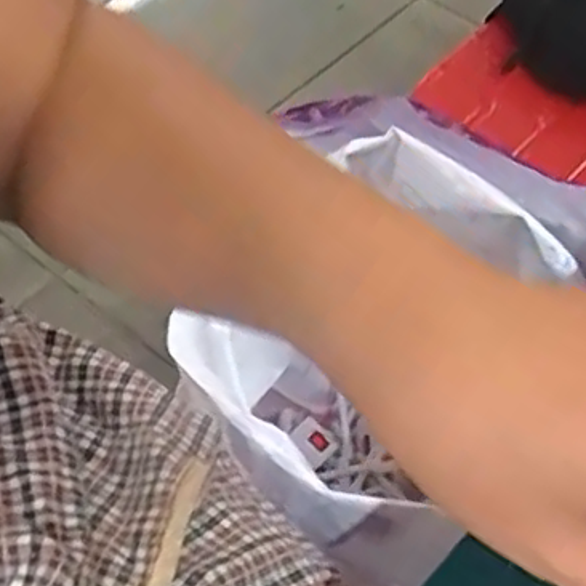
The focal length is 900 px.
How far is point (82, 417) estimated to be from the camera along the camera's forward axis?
1.384ft

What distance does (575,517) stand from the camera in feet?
0.650

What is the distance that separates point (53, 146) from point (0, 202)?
0.049 m

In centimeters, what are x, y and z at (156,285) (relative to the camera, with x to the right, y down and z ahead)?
(-4.7, -0.2, 32.3)

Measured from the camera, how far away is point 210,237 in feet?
0.895

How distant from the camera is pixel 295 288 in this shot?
24.6cm

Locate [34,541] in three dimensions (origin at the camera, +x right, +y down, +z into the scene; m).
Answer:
(-0.090, 0.088, 0.318)

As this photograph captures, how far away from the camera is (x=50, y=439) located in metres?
0.360

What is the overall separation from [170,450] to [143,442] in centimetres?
1.6

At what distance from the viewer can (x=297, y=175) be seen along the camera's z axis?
10.67 inches

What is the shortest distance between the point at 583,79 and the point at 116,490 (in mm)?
565

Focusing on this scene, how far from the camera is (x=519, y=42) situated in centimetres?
79.1

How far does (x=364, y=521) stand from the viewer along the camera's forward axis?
462mm

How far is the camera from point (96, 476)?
0.397 metres

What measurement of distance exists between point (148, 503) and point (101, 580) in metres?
0.038

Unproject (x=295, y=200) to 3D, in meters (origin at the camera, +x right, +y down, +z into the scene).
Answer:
(0.001, -0.026, 0.264)

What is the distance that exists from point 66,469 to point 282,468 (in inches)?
6.46
